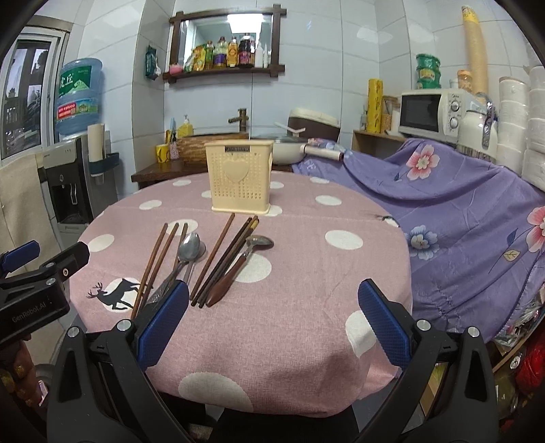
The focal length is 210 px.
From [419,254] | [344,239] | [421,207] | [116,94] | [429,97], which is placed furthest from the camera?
[116,94]

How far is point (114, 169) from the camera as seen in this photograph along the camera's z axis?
87.8 centimetres

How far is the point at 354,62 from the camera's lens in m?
1.054

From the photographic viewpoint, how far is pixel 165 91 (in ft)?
3.489

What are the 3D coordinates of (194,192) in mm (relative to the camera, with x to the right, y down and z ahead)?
(-231, -83, 591)

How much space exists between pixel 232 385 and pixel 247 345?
47 millimetres

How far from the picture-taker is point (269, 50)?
1002 millimetres

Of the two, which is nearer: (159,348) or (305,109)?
(159,348)

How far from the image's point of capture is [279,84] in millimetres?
1122

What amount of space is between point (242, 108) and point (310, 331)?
4.254 ft

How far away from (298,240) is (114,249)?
0.348 meters

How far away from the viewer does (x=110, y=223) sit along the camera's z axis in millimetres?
401

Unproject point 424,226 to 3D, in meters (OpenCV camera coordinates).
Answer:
(0.469, 0.021, 0.522)

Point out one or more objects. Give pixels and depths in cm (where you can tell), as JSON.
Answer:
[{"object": "purple floral cloth", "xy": [459, 204]}, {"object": "round pink dotted table", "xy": [307, 272], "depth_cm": 28.6}, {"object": "cream perforated utensil holder", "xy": [240, 180], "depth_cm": 43.3}, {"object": "wooden-handled spoon", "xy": [238, 269], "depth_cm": 27.8}, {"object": "microwave", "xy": [432, 112], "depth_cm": 63.3}]

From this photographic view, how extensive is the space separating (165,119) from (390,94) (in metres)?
1.500

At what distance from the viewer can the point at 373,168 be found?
81.8 cm

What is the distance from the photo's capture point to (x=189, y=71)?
95.6cm

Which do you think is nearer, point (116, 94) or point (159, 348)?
point (159, 348)
